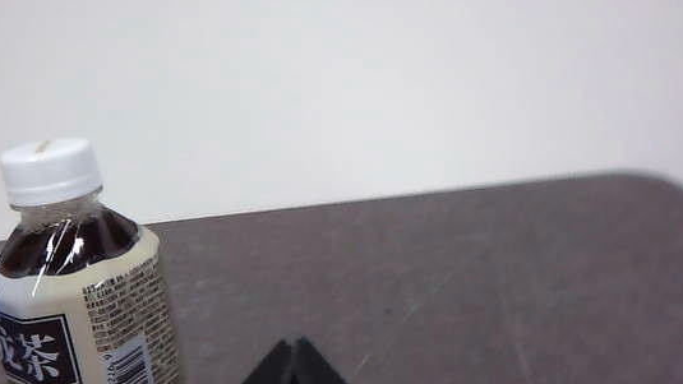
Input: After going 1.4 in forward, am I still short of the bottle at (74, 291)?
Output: Yep.
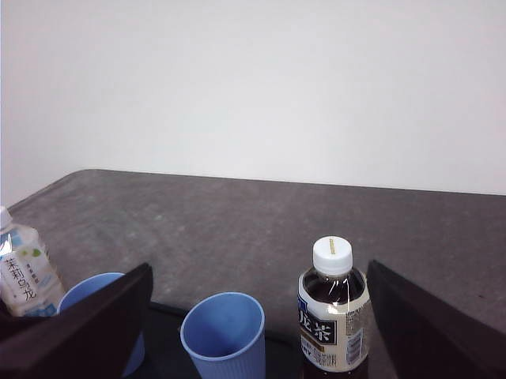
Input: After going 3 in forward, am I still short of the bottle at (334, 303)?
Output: Yep.
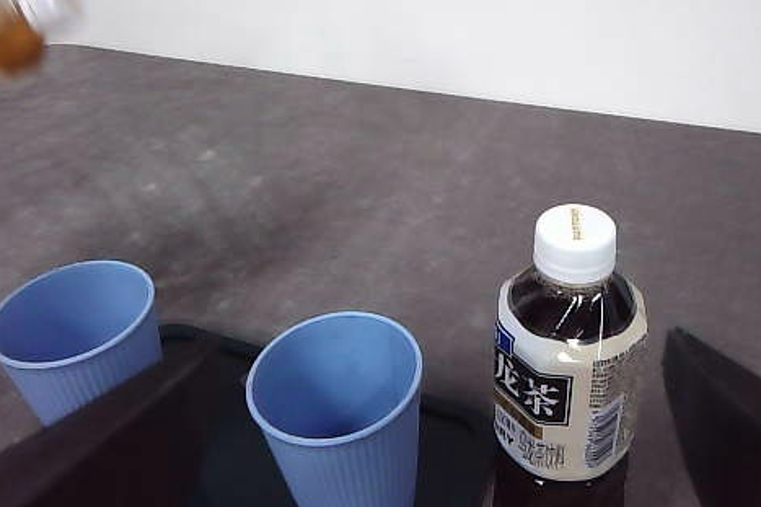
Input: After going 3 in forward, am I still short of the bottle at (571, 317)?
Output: Yep.
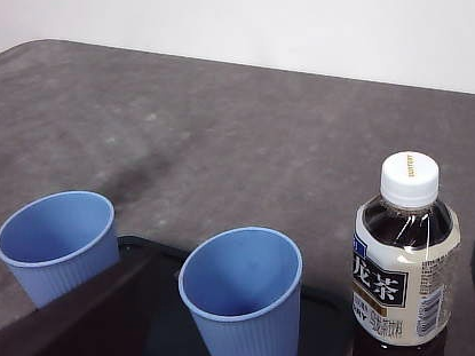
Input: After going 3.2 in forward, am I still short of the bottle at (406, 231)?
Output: Yep.
